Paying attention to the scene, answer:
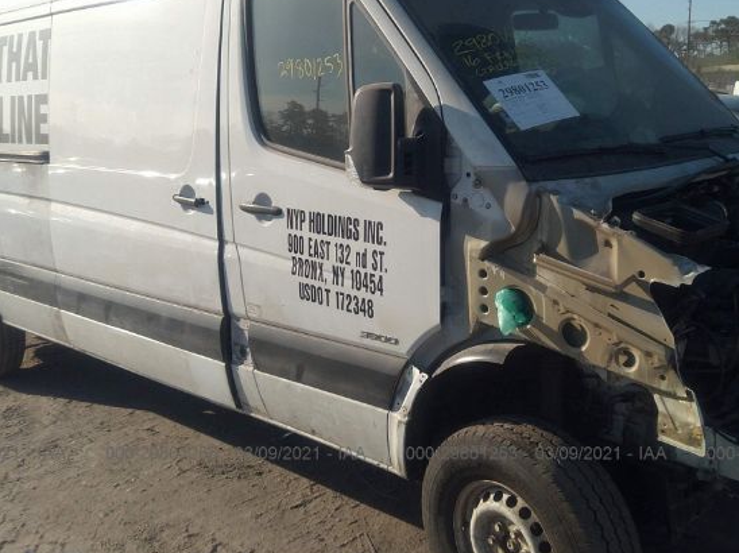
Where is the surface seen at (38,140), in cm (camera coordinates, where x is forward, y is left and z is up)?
(513, 195, 80)

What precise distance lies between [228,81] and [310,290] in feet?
3.38

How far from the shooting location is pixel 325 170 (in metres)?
3.46

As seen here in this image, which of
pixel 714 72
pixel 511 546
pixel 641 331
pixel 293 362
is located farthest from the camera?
pixel 714 72

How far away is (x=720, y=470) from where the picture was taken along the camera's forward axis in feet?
9.07

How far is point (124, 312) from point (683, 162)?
9.56 ft

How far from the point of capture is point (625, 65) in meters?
3.86

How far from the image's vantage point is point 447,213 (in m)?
3.08

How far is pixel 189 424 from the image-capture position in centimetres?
541

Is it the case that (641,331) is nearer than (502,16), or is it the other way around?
(641,331)

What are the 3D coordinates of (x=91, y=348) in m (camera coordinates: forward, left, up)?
(5.09, 1.62, -0.42)

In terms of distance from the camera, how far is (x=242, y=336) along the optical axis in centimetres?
402

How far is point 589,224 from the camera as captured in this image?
2753 mm

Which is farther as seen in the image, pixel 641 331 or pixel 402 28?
pixel 402 28

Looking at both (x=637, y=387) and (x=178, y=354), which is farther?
(x=178, y=354)

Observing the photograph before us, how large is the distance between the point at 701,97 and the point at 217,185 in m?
2.34

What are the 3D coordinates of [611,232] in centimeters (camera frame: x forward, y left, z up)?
(270, -76, 14)

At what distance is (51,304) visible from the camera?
208 inches

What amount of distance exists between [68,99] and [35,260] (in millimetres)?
1074

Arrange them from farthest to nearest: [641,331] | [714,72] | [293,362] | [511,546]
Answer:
[714,72] → [293,362] → [511,546] → [641,331]

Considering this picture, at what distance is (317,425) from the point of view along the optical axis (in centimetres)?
379

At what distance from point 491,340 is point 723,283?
0.87 metres

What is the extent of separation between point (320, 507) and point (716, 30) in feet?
91.4
